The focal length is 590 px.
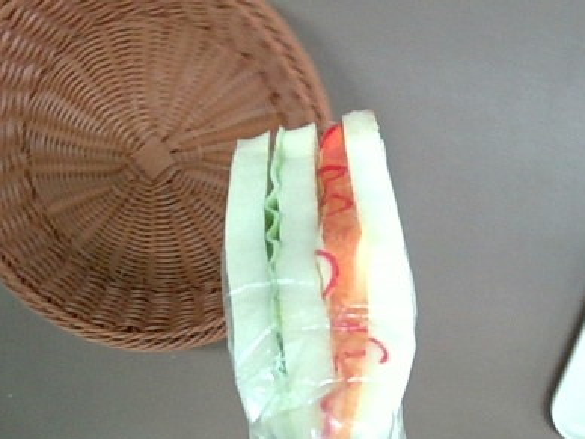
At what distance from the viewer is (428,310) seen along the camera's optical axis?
0.49 meters

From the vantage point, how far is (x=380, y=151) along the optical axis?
161mm

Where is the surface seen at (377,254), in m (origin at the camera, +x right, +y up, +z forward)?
(0.021, -0.009, 0.143)

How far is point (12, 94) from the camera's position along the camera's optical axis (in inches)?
19.22

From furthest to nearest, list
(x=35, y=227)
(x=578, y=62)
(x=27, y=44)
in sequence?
(x=35, y=227) > (x=27, y=44) > (x=578, y=62)

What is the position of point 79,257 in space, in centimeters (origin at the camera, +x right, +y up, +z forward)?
(-17.6, -3.3, 51.2)

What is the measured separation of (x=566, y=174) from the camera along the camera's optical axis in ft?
1.49

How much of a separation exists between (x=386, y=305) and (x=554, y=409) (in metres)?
0.42

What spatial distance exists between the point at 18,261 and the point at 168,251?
11.3 centimetres

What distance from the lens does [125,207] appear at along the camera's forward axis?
1.632ft

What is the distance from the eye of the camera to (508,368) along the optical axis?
0.48 m

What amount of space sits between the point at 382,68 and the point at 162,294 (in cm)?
25.8

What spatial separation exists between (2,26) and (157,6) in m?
0.11

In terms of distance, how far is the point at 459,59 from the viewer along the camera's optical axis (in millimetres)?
456

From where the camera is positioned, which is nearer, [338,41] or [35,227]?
[338,41]

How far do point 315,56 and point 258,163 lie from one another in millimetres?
327

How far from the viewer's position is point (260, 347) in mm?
140

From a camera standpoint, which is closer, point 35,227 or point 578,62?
point 578,62

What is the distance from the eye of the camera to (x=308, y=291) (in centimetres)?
14.0

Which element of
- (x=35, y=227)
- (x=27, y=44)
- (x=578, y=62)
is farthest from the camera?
(x=35, y=227)

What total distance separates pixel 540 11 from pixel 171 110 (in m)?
0.30

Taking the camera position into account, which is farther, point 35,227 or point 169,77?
point 35,227

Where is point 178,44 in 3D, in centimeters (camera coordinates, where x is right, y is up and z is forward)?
(-8.5, 13.2, 47.0)
